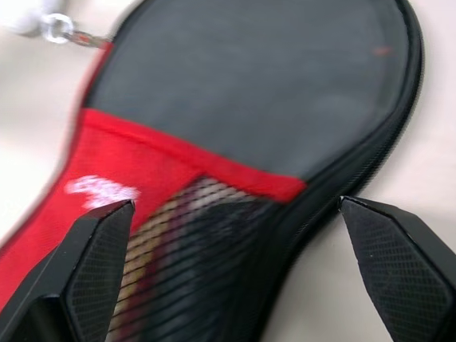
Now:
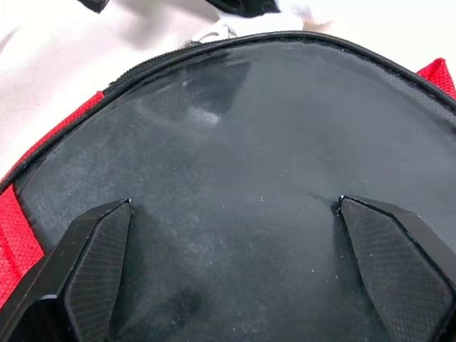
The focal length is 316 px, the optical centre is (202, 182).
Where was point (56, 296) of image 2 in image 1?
on the gripper
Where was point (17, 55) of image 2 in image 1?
out of view
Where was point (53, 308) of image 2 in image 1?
on the gripper
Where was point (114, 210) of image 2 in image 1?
on the gripper
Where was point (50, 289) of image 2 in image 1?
on the gripper
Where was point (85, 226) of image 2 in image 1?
on the gripper
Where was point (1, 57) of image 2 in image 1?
out of view
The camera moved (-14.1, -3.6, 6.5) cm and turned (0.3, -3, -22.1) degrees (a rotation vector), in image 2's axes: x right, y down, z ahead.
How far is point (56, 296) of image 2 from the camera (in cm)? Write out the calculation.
In image 1: it moves with the camera, so can't triangulate
Estimated depth ≈ 5.7 cm
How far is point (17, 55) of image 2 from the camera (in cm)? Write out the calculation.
In image 1: out of view, so can't triangulate
Estimated depth ≈ 19.6 cm
